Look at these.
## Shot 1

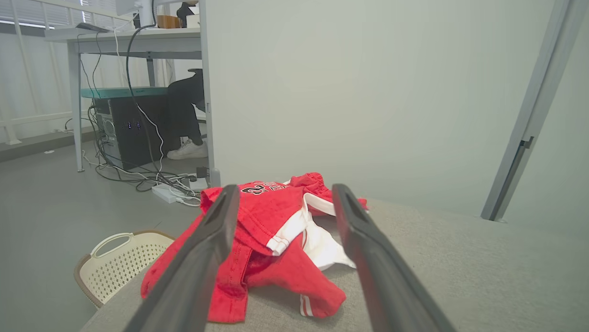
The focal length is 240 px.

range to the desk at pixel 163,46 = 89cm.
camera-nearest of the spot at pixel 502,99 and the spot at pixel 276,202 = The spot at pixel 276,202.
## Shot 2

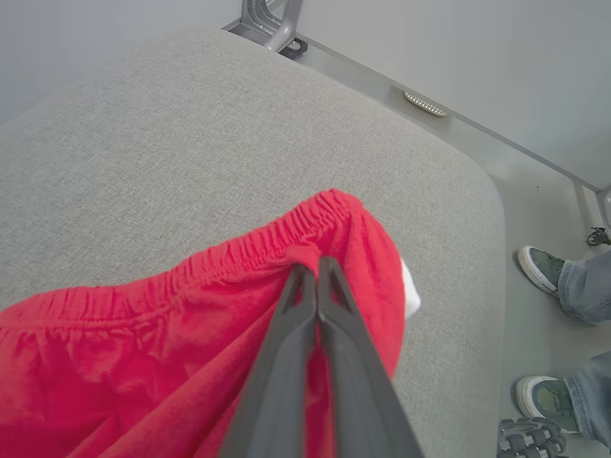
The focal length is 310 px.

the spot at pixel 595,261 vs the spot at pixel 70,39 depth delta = 13cm.
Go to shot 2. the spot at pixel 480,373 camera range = 25cm.
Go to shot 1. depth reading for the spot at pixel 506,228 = 43cm.
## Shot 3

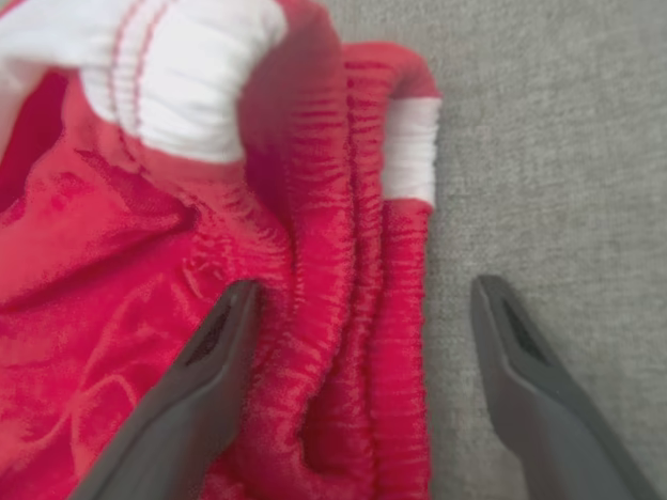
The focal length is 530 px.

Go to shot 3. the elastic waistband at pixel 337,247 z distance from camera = 9cm.
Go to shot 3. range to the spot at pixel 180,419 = 7cm.
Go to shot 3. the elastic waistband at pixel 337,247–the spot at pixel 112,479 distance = 5cm.
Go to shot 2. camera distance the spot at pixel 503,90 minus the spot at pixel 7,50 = 36cm.
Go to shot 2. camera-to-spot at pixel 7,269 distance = 20cm.
